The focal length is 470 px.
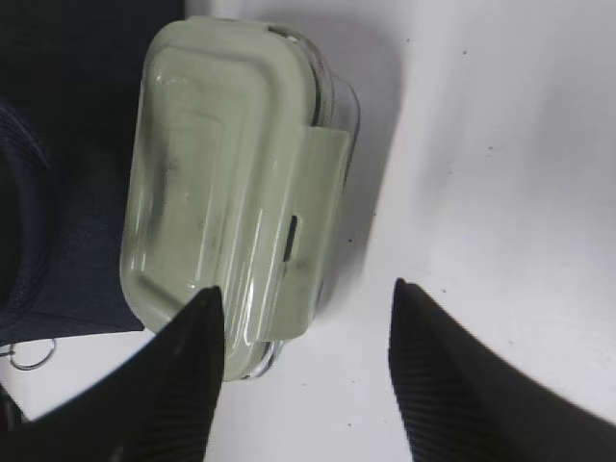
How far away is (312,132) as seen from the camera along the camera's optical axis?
0.166m

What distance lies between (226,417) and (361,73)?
0.686 ft

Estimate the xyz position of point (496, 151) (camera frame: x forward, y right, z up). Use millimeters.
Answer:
(180, 71, 24)

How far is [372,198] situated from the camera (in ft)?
0.701

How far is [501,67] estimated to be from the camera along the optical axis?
17.8cm

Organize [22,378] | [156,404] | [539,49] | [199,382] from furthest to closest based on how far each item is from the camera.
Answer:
1. [22,378]
2. [539,49]
3. [199,382]
4. [156,404]

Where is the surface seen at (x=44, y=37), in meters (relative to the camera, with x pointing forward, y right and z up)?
(0.215, -0.120, 0.080)

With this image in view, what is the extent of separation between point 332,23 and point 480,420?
0.198 m

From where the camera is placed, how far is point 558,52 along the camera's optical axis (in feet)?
0.548

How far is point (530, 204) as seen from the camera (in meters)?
0.173

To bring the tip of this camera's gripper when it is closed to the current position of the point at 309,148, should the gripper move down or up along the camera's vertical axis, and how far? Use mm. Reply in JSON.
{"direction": "up", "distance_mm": 48}

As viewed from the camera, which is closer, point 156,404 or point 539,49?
point 156,404

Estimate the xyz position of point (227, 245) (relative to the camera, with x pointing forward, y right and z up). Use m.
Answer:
(0.183, -0.032, -0.013)

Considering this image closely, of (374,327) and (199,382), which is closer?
(199,382)

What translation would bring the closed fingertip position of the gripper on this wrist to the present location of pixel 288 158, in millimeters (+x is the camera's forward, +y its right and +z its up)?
(47, -7, 45)

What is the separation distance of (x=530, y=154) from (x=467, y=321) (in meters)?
0.069

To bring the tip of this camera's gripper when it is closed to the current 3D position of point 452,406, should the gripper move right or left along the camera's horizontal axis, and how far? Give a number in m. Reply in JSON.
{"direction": "right", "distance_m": 0.024}

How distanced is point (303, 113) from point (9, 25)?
5.53 inches

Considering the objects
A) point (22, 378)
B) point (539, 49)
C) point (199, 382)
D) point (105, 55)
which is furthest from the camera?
point (22, 378)

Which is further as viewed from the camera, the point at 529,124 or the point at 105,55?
the point at 105,55

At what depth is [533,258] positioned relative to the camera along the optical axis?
0.173 meters

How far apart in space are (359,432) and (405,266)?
8.4 cm

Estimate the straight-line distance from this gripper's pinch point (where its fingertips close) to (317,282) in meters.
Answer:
0.072

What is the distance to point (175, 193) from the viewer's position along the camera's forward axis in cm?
20.3

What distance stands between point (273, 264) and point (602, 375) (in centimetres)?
11.9

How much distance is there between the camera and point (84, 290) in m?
0.238

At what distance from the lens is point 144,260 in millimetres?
217
